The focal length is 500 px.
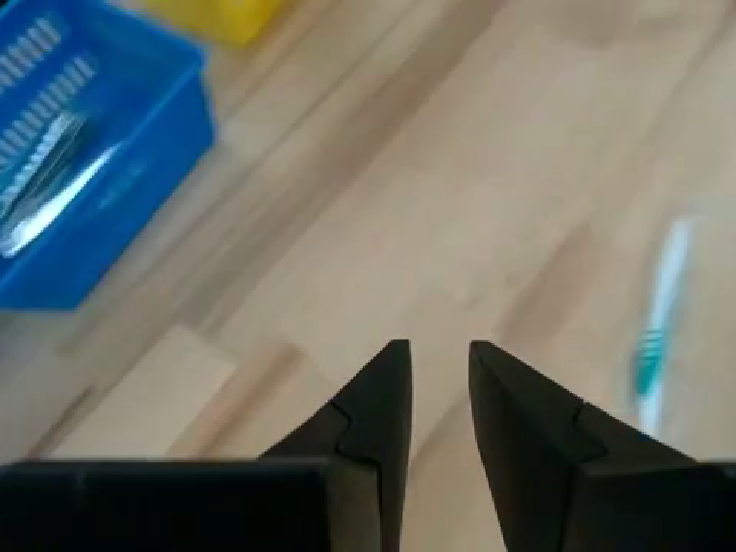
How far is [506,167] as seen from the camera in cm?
26.6

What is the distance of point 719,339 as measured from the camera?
22.5 centimetres

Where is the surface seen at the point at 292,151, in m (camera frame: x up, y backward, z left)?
(0.070, -0.282, 0.042)

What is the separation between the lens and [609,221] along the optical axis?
25.0 cm

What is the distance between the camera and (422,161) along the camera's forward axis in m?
0.272

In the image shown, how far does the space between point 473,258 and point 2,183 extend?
263 millimetres

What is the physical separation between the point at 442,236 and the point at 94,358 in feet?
0.607

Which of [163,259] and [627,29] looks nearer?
[163,259]

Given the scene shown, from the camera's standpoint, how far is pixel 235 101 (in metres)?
0.297

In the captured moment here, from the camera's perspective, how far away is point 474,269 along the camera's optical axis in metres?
0.249

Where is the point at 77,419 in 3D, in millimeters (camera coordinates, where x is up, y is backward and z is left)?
(-69, -244, 139)

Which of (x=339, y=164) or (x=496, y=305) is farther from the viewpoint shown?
(x=339, y=164)

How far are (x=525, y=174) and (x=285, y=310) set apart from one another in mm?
145

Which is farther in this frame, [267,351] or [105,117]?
[105,117]

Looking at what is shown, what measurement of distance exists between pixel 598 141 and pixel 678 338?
0.112 meters

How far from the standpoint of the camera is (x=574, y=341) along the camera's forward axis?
232 mm

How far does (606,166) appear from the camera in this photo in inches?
10.25
